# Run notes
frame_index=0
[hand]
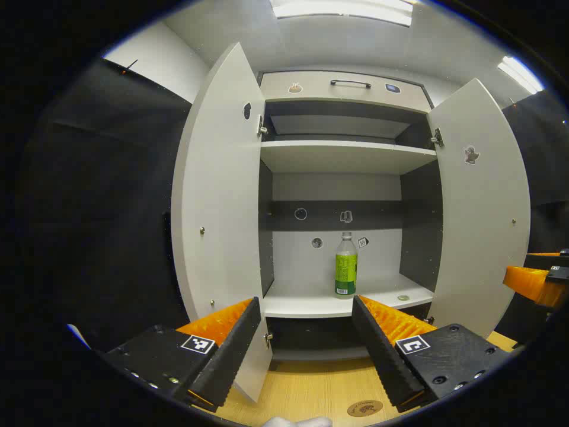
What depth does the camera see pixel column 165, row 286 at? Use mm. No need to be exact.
714 millimeters

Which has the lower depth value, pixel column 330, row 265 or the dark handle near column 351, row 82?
The dark handle near column 351, row 82

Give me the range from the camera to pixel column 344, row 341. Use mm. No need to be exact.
443 millimeters

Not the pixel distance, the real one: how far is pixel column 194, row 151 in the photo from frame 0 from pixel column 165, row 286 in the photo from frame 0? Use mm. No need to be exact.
862 millimeters

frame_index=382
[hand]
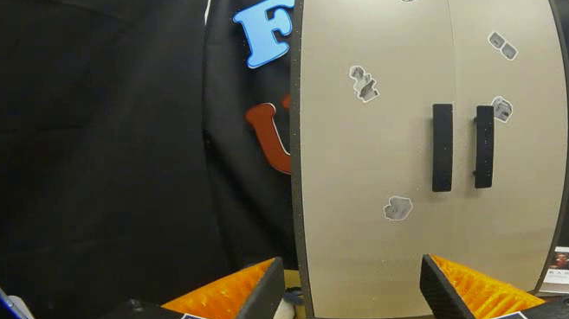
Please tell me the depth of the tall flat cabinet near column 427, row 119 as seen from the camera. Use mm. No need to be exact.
357 millimeters

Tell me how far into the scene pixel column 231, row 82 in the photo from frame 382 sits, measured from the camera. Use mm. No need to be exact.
1019 millimeters

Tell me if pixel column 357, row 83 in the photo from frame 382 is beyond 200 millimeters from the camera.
Yes

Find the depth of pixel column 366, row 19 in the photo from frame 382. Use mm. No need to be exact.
361 millimeters

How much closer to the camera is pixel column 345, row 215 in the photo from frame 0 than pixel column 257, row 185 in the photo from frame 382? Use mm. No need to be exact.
437 millimeters

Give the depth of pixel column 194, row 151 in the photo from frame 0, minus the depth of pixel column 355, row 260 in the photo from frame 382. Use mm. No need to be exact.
-240 millimeters

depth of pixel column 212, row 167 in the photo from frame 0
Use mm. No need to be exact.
210 millimeters

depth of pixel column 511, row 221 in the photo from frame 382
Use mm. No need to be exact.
343 millimeters

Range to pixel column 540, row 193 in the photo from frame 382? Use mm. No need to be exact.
325 millimeters

